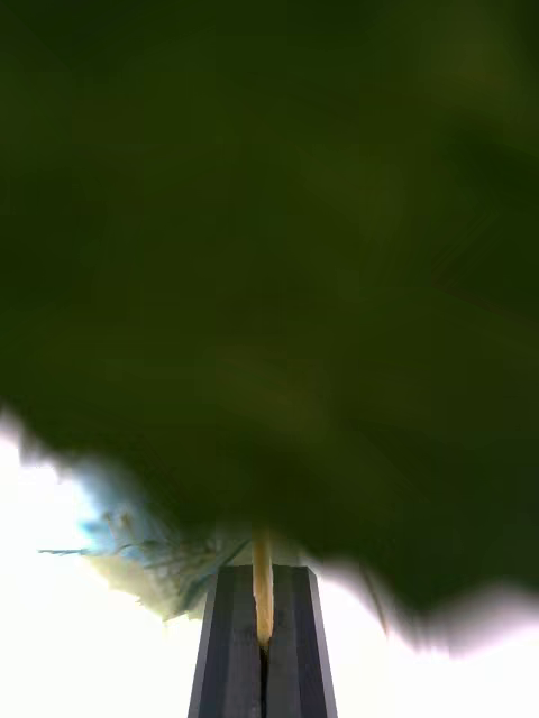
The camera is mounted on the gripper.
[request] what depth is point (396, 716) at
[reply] 30.8 centimetres
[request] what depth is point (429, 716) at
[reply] 30.9 centimetres
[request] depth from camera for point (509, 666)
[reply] 32.2 centimetres
